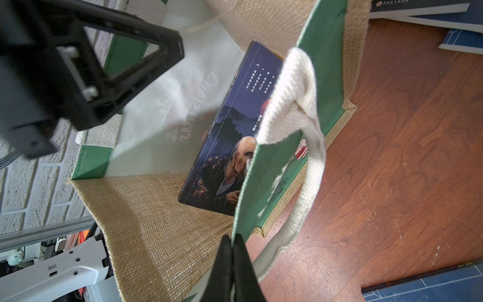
Gripper needs to go left or right to reach the white handle seen at (x=297, y=79)?
(A) right
(B) left
A
State the up/down offset of the white handle seen at (x=297, y=79) from the gripper's pointing line in the gripper's own frame.
(A) up by 8.1 cm
(B) down by 8.1 cm
A
Should the jaws be shifted right to match up with the canvas bag seen at (x=163, y=236)?
(A) No
(B) Yes
A
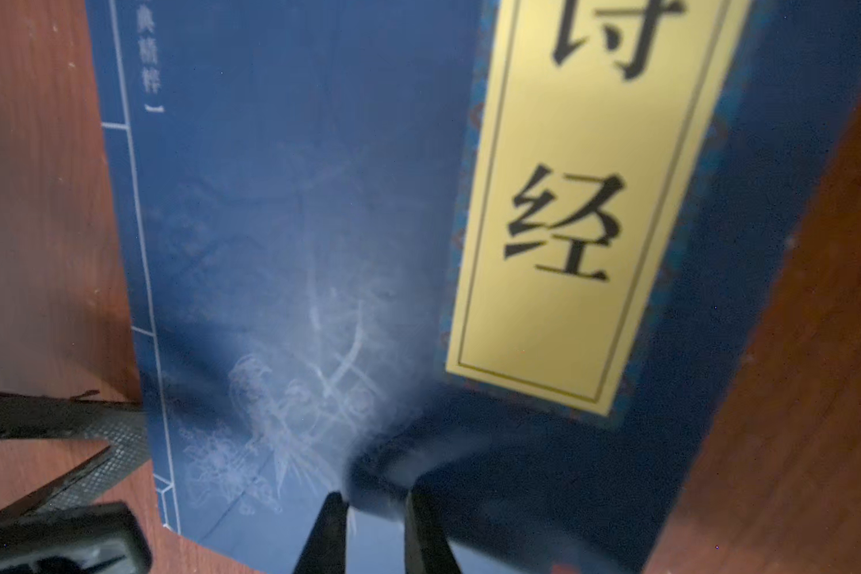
Gripper needs to go left or right to reach the blue book seen at (x=463, y=177)?
(A) right
(B) left
A
State the up/down offset of the blue book seen at (x=463, y=177) from the gripper's pointing line in the gripper's own frame.
(A) down by 7.5 cm
(B) up by 7.5 cm
B
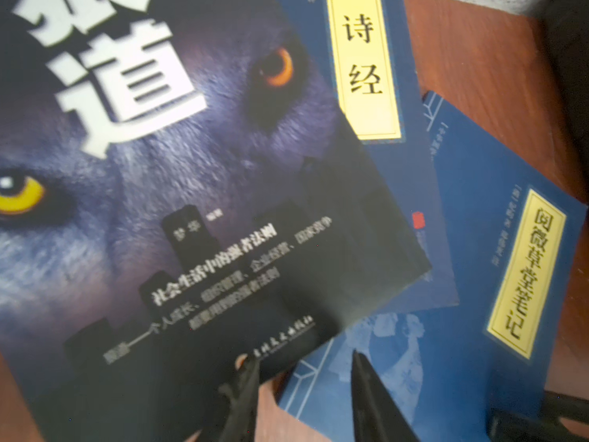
Gripper needs to go left or right to reach the navy book seen at (x=344, y=8)?
(A) right
(B) left
A
State the up/down offset of the navy book seen at (x=344, y=8) from the gripper's pointing line in the gripper's own frame.
(A) down by 11.3 cm
(B) up by 11.3 cm
B
